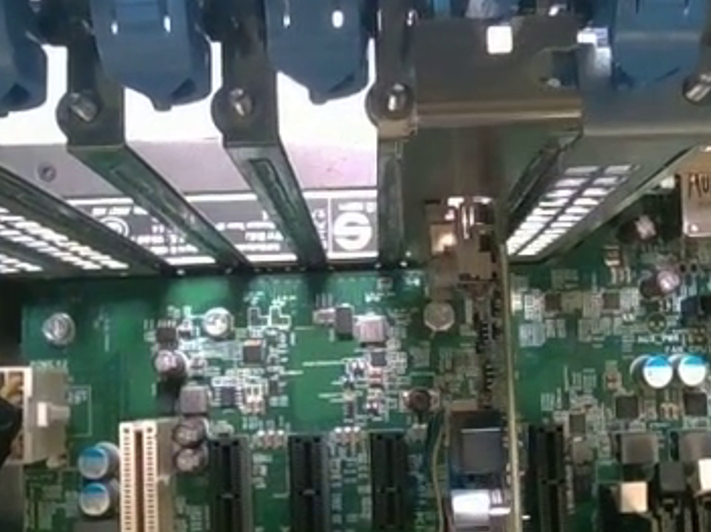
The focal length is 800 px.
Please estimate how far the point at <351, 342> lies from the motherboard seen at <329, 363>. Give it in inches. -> 0.3 in
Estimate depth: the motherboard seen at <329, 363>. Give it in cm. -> 21.2 cm
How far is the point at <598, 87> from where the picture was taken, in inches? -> 4.2 in
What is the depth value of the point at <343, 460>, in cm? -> 20.8 cm
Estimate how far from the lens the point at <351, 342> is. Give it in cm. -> 21.3 cm
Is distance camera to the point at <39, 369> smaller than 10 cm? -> nope
